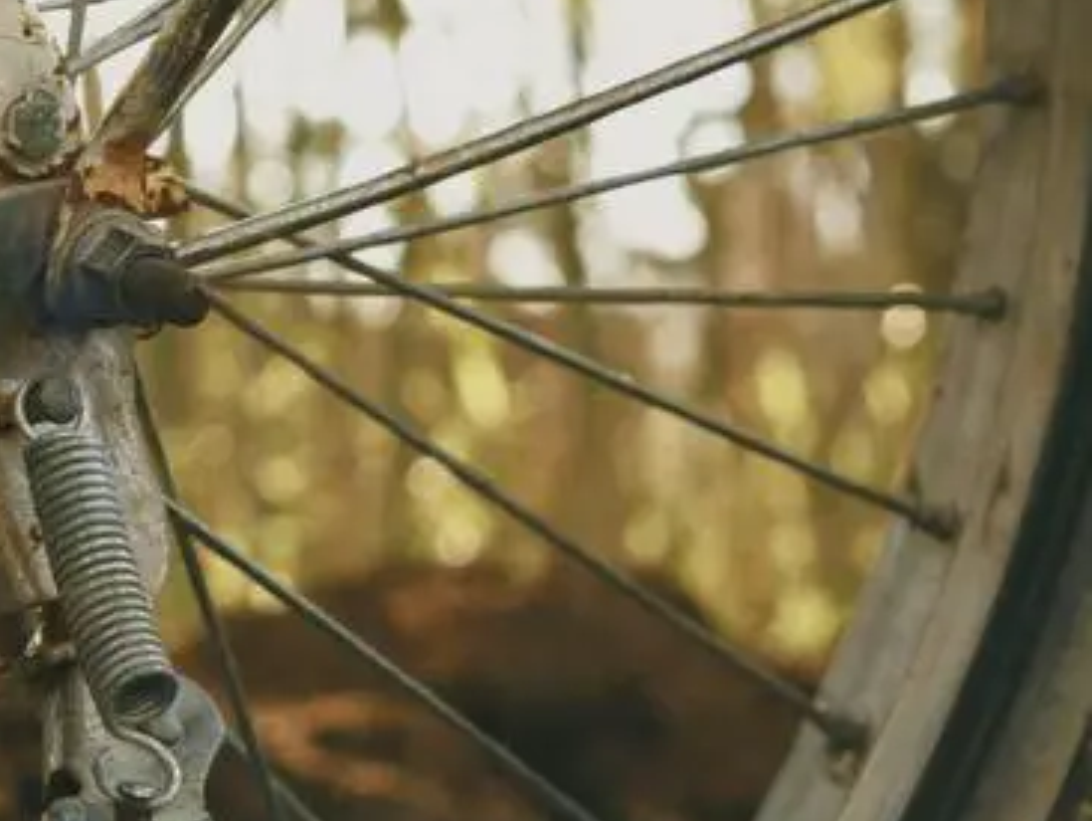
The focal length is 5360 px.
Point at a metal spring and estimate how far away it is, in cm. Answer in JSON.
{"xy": [93, 556], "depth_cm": 94.6}
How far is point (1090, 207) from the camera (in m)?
1.12
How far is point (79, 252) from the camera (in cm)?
97.3
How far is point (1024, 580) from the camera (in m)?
1.11
